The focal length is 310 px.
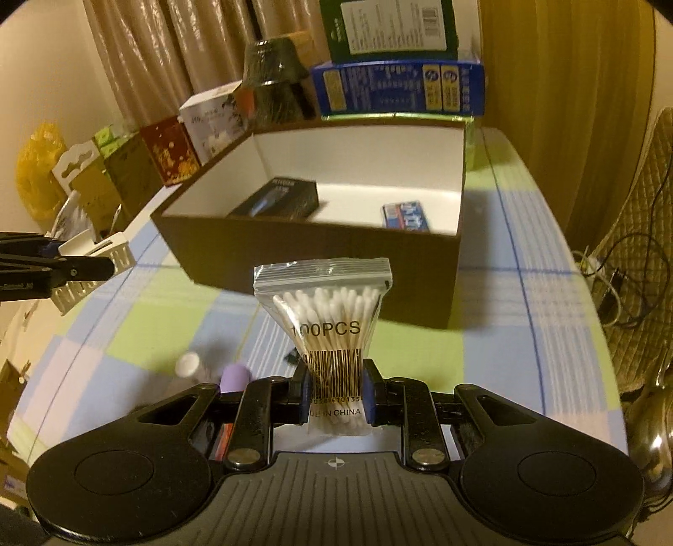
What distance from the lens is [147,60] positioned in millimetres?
1189

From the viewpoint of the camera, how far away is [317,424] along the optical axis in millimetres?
127

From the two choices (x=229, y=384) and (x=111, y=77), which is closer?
(x=229, y=384)

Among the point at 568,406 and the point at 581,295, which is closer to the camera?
the point at 568,406

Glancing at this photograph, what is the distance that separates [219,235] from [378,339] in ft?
0.622

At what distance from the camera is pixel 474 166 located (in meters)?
0.480

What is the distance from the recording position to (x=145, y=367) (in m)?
0.324

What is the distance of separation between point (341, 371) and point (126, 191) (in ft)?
4.506

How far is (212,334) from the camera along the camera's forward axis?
1.123 ft

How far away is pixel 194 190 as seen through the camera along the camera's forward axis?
1.265 ft

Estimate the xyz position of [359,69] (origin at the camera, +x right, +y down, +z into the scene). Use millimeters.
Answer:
(38, -354, 411)

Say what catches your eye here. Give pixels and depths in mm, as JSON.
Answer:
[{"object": "bench", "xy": [496, 336], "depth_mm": 276}]

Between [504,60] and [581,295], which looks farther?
[504,60]

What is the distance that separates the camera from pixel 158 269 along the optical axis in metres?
0.454

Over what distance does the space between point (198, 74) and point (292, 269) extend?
1.713m

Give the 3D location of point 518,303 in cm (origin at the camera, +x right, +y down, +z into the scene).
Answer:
(19.4, 1.4, 29.4)

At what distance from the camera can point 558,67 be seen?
42.6cm

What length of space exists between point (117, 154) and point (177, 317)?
1.123 metres
